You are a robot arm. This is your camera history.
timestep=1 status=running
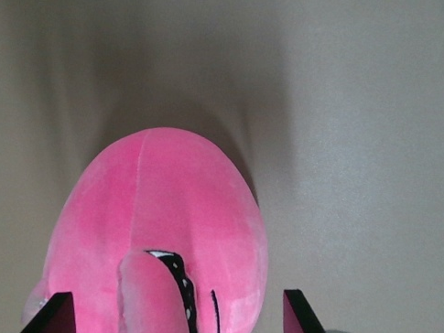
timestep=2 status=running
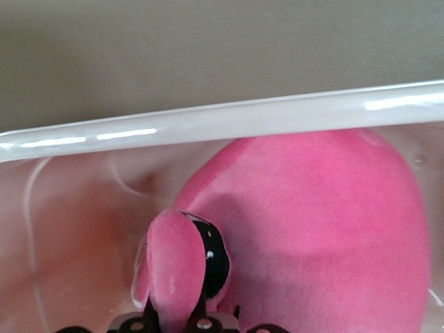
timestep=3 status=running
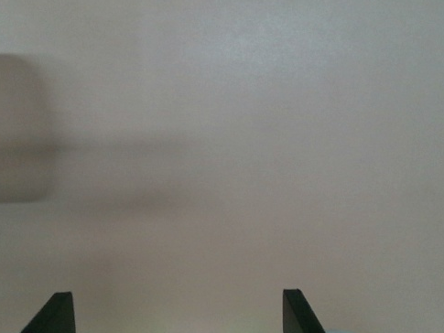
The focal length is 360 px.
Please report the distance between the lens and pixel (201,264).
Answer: ~67.1 centimeters.
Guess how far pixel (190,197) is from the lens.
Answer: ~63.9 centimeters.
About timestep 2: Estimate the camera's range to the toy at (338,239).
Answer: ~16.7 centimeters.
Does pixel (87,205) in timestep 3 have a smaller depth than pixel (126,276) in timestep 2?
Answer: No.
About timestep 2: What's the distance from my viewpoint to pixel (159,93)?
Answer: ~27.4 centimeters.
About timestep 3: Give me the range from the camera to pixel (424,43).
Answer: ~60.4 centimeters.
